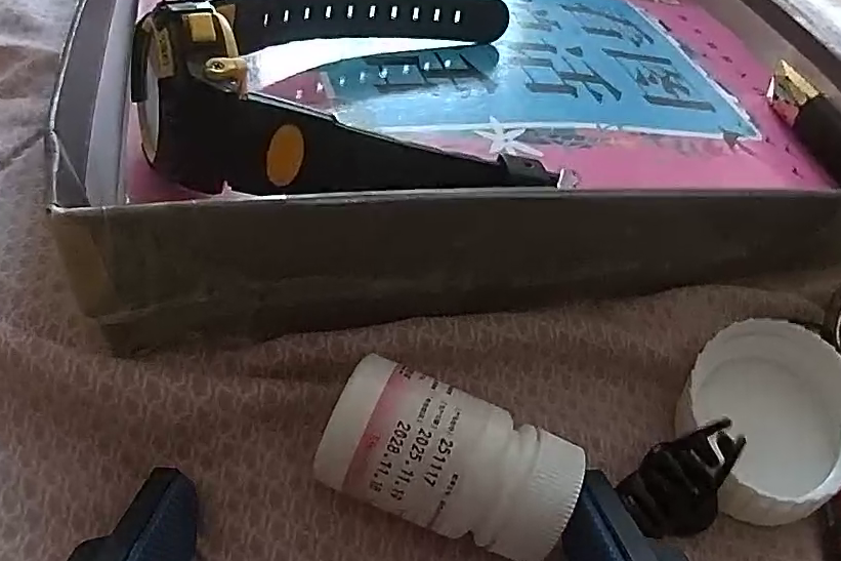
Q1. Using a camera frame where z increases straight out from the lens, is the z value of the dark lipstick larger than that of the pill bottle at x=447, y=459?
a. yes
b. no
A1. a. yes

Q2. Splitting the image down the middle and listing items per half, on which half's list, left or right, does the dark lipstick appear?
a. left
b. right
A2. b. right

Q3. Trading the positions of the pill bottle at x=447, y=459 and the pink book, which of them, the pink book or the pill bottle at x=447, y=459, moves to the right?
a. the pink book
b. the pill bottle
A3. b. the pill bottle

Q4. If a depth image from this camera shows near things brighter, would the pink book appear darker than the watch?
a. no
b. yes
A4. b. yes

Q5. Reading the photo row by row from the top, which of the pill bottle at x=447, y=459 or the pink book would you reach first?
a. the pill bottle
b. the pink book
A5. b. the pink book

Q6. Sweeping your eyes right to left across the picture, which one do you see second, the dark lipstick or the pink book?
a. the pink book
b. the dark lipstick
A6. a. the pink book

